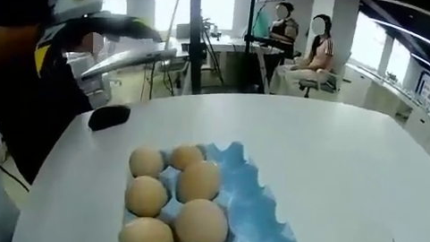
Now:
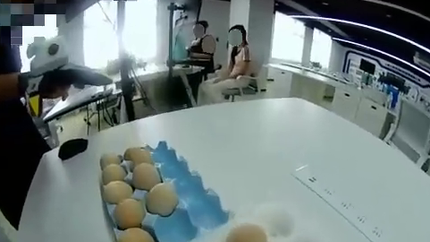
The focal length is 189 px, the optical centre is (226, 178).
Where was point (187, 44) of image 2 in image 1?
[269, 22]
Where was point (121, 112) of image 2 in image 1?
[186, 78]
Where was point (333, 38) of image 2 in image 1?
[411, 53]
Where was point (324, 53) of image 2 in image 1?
[401, 67]
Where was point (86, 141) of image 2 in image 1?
[128, 110]
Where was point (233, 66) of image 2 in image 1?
[314, 57]
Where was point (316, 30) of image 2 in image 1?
[396, 41]
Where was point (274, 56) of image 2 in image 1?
[353, 57]
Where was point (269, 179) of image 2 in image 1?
out of view
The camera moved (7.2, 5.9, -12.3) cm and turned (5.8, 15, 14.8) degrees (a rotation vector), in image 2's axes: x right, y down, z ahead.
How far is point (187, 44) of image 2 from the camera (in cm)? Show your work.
Same point in image 1: (269, 22)
Lens distortion: too large to triangulate
Depth by eye ≈ 135.4 cm
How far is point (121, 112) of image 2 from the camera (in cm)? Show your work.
Same point in image 1: (186, 78)
Lens distortion: too large to triangulate
Depth by eye ≈ 163.4 cm
